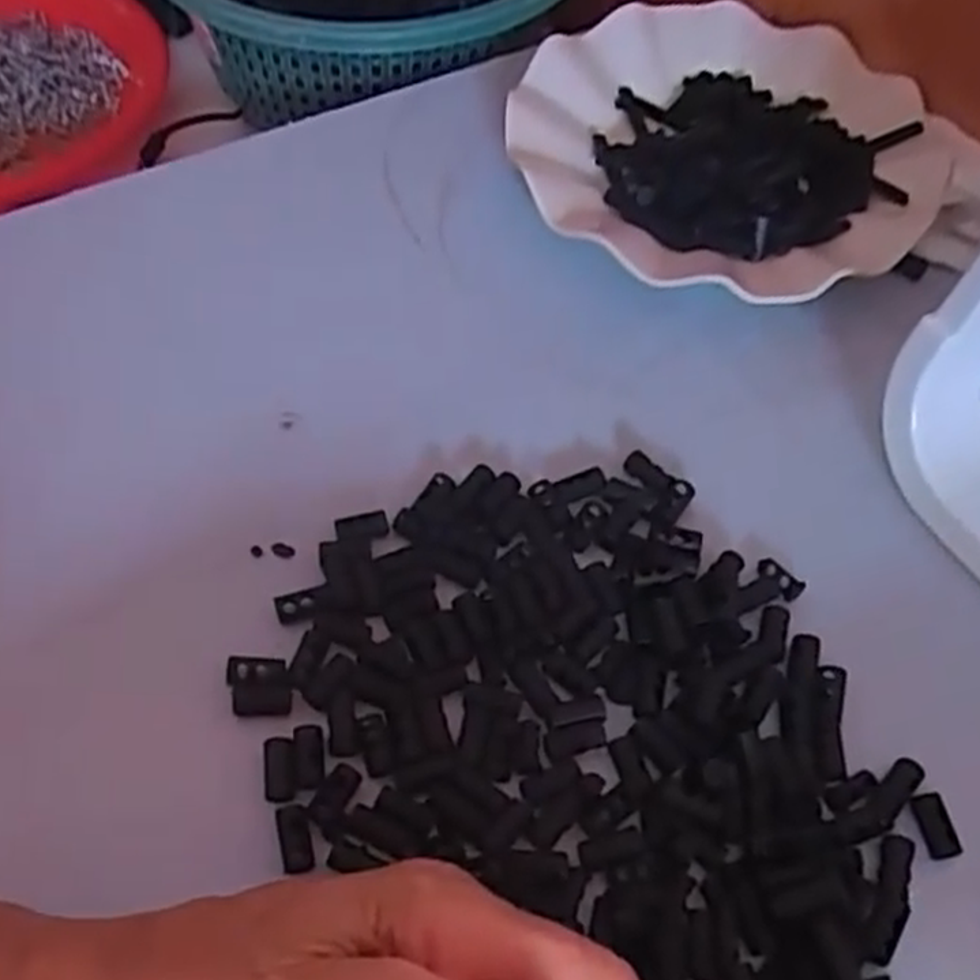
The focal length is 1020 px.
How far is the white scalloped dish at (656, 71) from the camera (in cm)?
44.1
